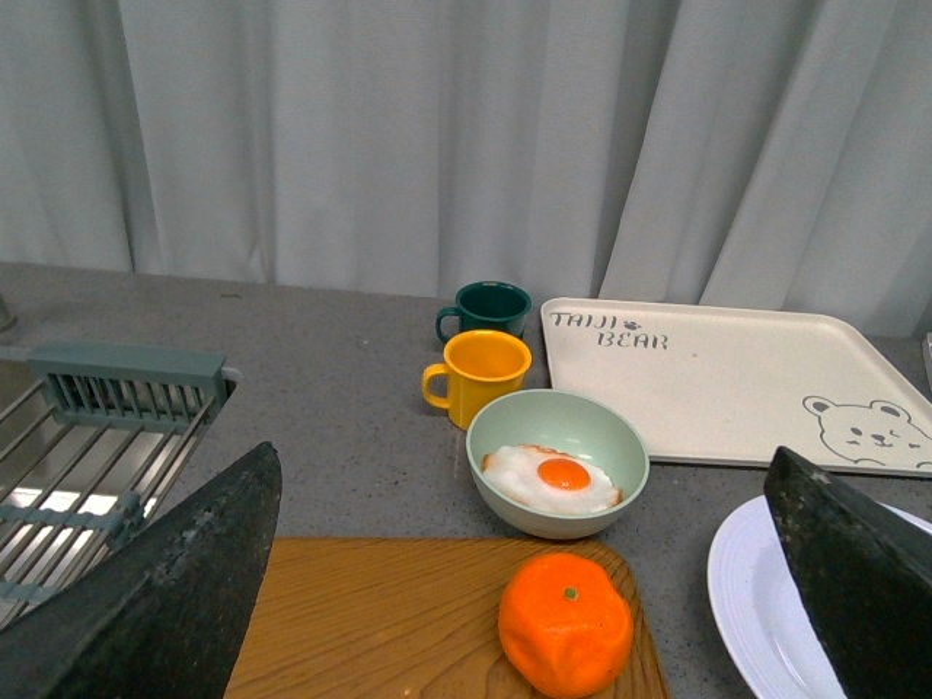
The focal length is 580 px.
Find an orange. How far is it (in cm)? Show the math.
Position in the image: (564, 618)
Edge pixels: (511, 662), (615, 590)
Apparent span = sqrt((615 - 511)**2 + (662 - 590)**2) = 126 px
Actual span ~ 7.0 cm
Distance = focal length * actual span / apparent span = 580 * 7.0 / 126 = 32.2 cm
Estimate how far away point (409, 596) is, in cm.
37.2
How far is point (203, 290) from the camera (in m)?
0.73
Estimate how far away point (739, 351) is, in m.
0.66
